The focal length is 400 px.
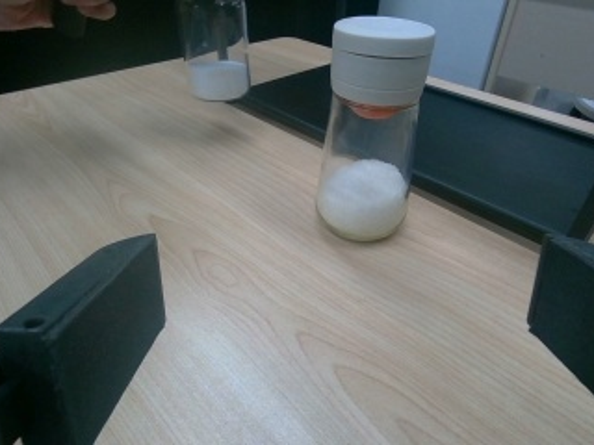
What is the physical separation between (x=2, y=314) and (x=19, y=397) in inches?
8.74

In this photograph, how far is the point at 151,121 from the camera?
0.462 m

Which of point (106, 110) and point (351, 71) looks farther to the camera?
point (106, 110)

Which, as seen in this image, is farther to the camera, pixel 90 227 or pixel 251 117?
pixel 251 117

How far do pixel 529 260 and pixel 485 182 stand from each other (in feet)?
0.283

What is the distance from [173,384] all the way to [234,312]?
54mm

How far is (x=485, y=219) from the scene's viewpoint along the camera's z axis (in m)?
0.323

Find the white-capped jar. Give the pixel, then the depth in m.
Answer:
[372, 130], 0.249 m

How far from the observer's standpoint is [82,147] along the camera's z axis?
406 millimetres

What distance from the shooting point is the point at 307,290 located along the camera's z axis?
259mm

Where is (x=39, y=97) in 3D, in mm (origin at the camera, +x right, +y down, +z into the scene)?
(-320, -156, 510)

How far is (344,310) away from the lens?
247 millimetres

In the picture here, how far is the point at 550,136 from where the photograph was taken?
1.394 feet

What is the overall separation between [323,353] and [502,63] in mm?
1668

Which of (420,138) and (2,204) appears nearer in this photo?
(2,204)

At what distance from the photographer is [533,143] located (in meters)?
0.411

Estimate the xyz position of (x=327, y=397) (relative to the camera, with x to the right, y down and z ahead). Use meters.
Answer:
(0.015, 0.087, 0.200)

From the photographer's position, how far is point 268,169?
0.380m
